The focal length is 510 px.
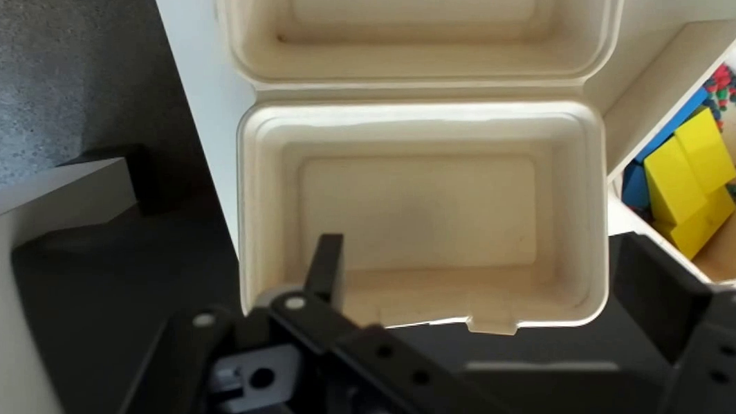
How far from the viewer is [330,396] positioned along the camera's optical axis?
0.098 meters

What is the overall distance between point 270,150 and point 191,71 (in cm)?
8.6

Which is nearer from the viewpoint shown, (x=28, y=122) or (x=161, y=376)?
(x=161, y=376)

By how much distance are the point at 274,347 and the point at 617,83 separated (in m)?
0.349

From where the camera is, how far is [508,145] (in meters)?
0.336

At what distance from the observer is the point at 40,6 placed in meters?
1.020

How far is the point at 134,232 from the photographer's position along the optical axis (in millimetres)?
703

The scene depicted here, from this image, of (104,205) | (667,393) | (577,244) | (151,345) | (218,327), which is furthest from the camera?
(104,205)

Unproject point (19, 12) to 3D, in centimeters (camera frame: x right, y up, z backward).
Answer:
(-68.7, 38.3, -102.2)

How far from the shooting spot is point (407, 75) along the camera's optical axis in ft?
0.972

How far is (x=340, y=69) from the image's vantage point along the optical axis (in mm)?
308

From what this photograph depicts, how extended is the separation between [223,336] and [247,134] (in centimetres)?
21.8

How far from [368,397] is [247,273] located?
0.233m

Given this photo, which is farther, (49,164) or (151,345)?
(49,164)

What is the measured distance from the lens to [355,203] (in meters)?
0.346

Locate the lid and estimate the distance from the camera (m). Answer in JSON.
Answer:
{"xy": [418, 210], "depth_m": 0.346}

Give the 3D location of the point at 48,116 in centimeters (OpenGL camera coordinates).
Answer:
(-67.0, 19.0, -108.8)

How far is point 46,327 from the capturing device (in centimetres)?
70.4
